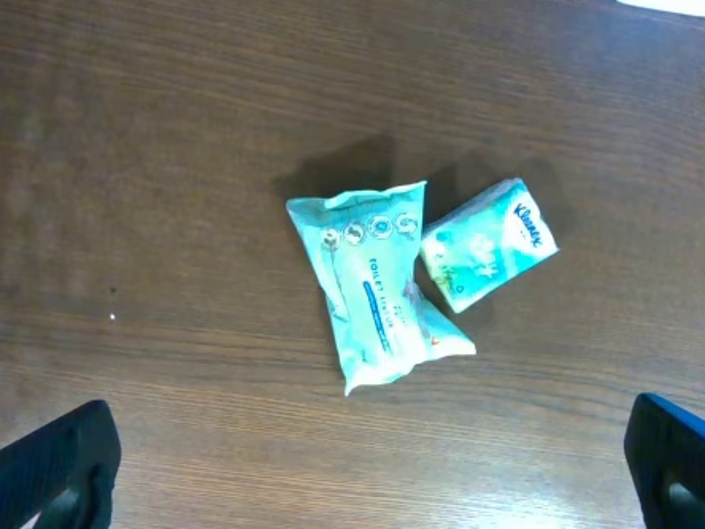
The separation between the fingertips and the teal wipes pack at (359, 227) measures 20 cm.
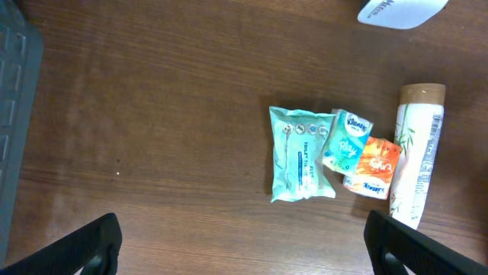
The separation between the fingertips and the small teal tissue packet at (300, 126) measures 23 cm.
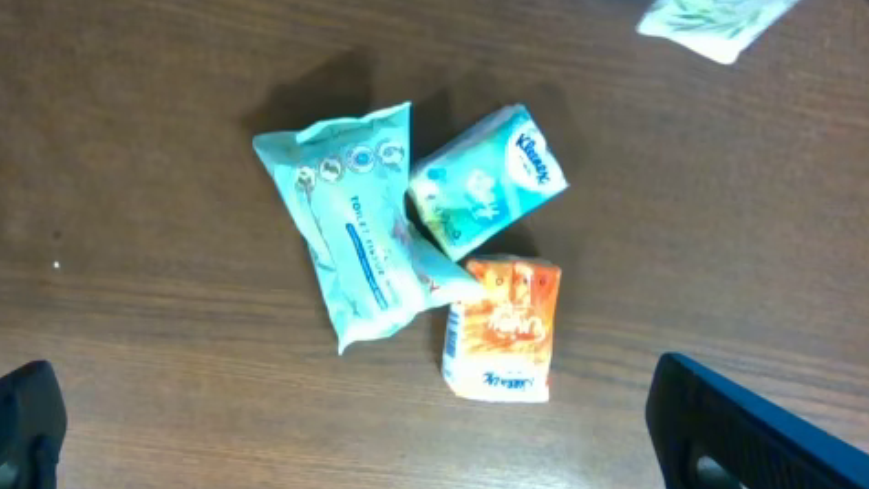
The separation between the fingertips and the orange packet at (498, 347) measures 24 cm.
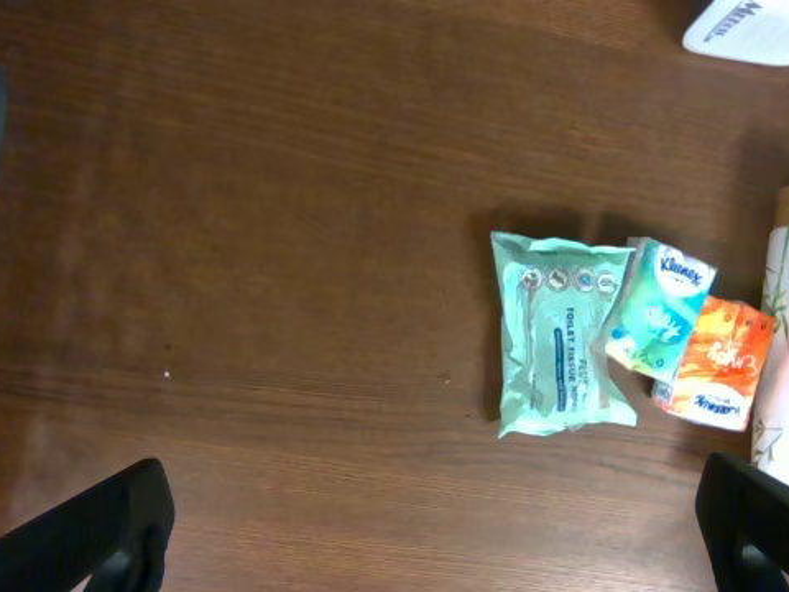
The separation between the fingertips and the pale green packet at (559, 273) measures 23 cm.
